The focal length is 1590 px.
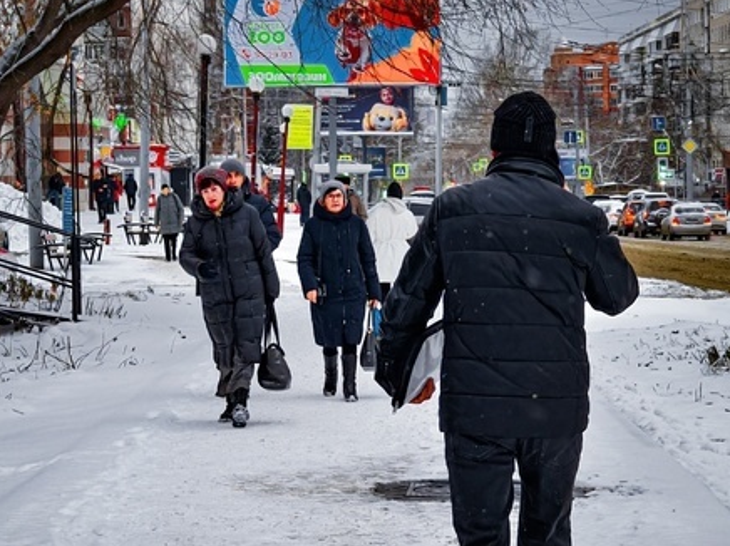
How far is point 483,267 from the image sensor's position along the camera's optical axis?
16.0 ft

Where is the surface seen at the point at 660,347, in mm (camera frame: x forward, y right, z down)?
(17552, 3248, 819)

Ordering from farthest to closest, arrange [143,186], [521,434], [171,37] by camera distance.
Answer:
[143,186] → [171,37] → [521,434]

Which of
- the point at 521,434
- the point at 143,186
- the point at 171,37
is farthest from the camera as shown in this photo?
the point at 143,186

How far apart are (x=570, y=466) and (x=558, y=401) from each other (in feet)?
0.73

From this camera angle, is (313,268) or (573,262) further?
(313,268)

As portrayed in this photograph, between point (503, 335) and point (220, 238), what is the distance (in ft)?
24.0

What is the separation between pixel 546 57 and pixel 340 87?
2788 cm

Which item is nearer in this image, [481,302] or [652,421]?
[481,302]

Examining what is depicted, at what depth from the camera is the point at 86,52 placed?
3314 centimetres

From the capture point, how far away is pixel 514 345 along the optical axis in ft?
15.9

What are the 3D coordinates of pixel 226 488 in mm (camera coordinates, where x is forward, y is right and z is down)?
(9172, -795, 1238)

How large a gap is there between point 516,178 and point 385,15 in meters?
12.4

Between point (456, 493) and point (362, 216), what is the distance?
400 inches

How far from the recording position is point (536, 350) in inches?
191

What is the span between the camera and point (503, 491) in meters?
4.81

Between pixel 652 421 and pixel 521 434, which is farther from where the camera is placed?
pixel 652 421

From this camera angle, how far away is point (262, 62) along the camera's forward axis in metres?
41.4

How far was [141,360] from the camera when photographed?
658 inches

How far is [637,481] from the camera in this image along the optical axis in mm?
9312

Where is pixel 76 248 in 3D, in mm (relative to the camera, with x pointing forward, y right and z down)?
(19809, -3596, -302)

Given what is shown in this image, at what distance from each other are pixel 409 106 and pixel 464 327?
58.4 metres

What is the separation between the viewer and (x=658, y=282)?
3087cm
